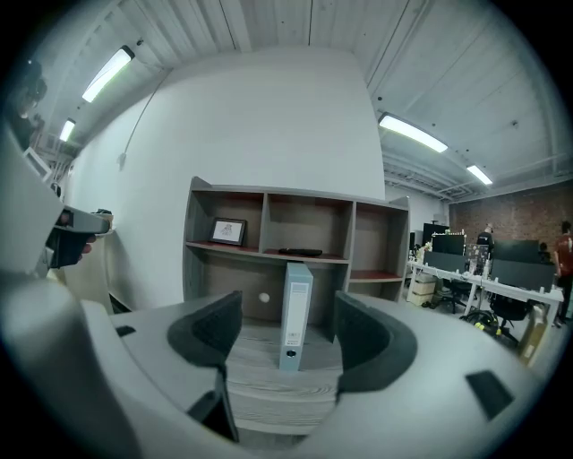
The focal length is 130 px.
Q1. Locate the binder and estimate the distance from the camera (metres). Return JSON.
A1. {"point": [296, 314], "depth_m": 0.298}

